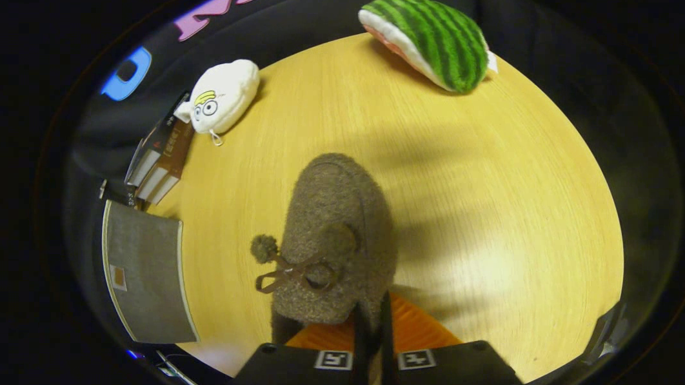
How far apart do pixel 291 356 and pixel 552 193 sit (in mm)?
245

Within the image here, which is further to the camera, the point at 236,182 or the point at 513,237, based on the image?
the point at 236,182

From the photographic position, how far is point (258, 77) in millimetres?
340

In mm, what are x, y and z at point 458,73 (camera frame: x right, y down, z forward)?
(116, -154, 168)

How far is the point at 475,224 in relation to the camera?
0.153 metres

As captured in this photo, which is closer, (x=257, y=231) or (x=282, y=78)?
(x=257, y=231)

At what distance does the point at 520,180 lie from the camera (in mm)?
146

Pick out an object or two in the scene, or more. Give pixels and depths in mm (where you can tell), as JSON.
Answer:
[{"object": "grey box", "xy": [144, 271]}, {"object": "desk", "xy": [505, 197], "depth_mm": 148}]

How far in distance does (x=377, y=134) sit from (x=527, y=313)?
0.262 meters

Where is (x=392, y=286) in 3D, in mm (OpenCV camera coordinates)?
(42, 93, 164)

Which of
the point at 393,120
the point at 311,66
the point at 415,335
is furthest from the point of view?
the point at 311,66

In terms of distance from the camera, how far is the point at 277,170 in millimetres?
260

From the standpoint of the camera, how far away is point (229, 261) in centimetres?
24.7

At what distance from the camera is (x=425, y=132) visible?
0.200 meters

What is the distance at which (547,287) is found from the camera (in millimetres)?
101

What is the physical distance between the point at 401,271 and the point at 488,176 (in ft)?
0.420

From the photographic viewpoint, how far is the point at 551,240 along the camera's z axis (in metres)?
0.115

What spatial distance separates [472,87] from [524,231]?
187 millimetres
